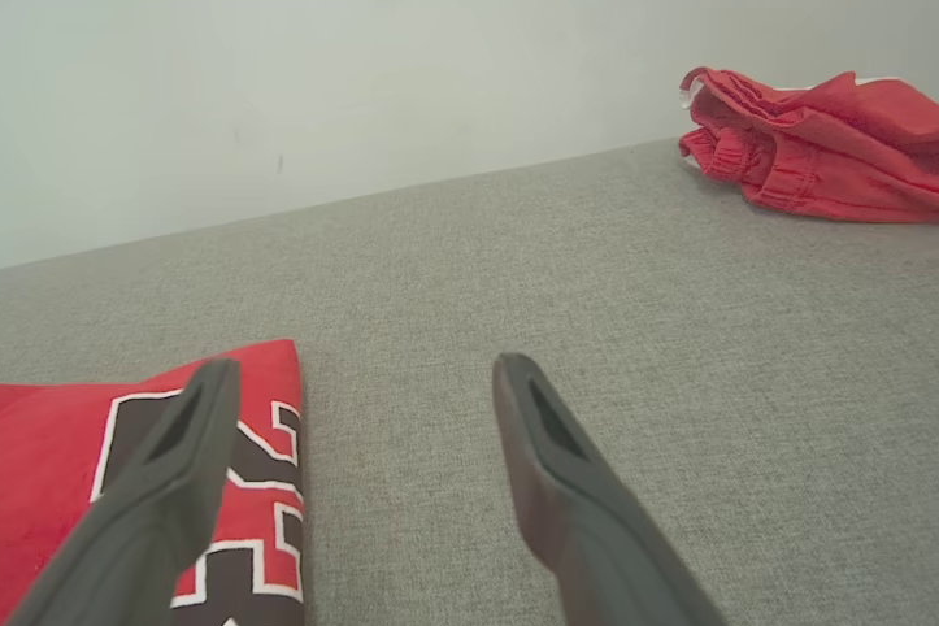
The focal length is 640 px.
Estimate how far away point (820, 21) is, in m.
0.562
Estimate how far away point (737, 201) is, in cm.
34.0
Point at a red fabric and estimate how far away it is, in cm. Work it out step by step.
Location: (847, 151)
Opposite edges: (903, 221), (915, 89)
Apparent span = sqrt((915 - 903)**2 + (221 - 89)**2) = 133 px
Physical span ~ 6.4 cm
Distance from the camera = focal length * physical span / apparent span = 640 * 6.4 / 133 = 30.8 cm
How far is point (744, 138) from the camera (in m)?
0.335
